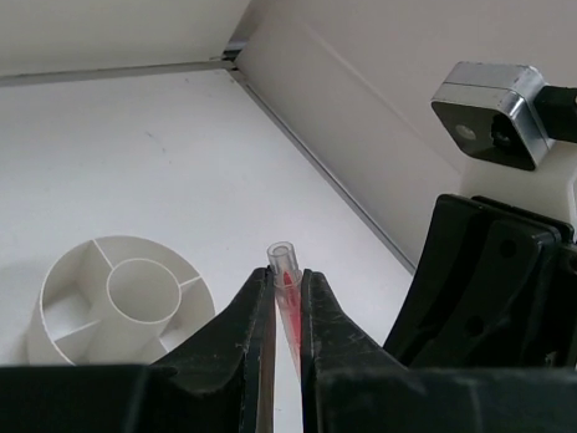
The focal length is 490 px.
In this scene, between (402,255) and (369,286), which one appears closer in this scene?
(369,286)

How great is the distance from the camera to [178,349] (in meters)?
0.089

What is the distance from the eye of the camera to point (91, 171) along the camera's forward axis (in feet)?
1.993

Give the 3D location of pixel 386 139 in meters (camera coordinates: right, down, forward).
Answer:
(0.175, -0.137, 0.868)

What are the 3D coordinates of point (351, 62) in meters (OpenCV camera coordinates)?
(0.113, -0.275, 0.872)

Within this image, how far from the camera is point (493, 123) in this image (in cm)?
18.9

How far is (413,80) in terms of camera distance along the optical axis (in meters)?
0.811

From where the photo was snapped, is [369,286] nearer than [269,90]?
Yes

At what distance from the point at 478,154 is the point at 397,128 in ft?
2.164

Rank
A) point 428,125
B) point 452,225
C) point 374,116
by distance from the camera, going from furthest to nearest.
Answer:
point 374,116 > point 428,125 > point 452,225

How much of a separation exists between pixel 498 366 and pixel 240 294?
129 mm

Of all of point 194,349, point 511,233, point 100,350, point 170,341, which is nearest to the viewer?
point 194,349

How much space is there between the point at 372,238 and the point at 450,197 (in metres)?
0.621

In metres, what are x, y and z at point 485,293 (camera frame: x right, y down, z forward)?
(0.078, 0.030, 0.187)

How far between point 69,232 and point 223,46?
1.732ft

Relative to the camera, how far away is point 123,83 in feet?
2.452

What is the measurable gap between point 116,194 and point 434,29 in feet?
1.782

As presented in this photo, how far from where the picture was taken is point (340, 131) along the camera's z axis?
91.8 cm

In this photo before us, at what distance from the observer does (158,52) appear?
81.6 centimetres

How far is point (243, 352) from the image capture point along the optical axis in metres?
0.084

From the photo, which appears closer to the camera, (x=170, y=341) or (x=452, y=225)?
(x=452, y=225)

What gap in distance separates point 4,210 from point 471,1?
26.97 inches

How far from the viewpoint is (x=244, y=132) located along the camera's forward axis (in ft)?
2.728
